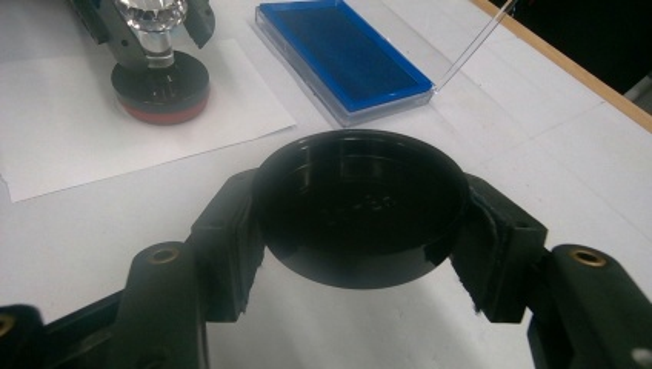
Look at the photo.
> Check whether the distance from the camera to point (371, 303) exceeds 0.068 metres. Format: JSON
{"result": true}
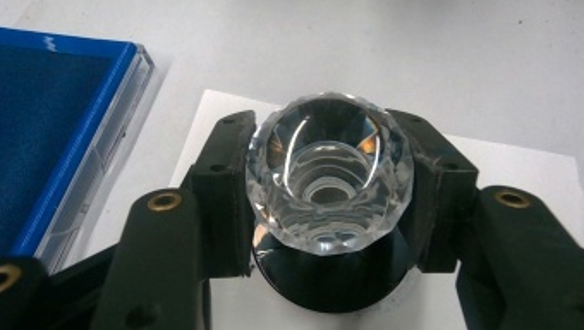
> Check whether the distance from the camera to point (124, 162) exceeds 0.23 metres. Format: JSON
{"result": false}
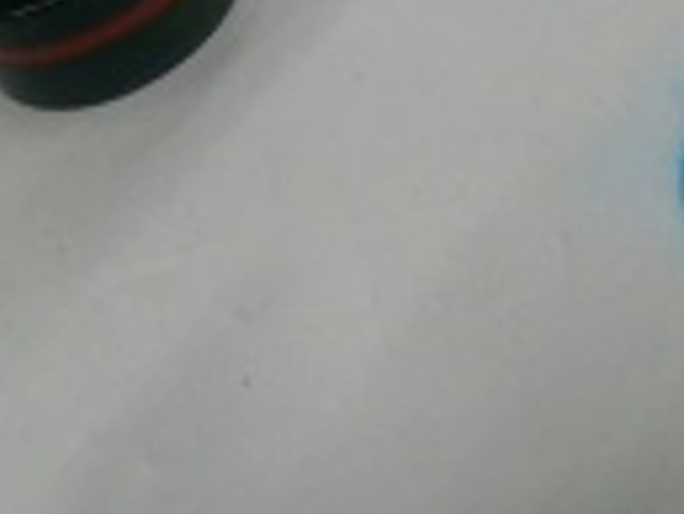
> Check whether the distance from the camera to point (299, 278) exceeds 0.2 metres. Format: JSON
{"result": false}
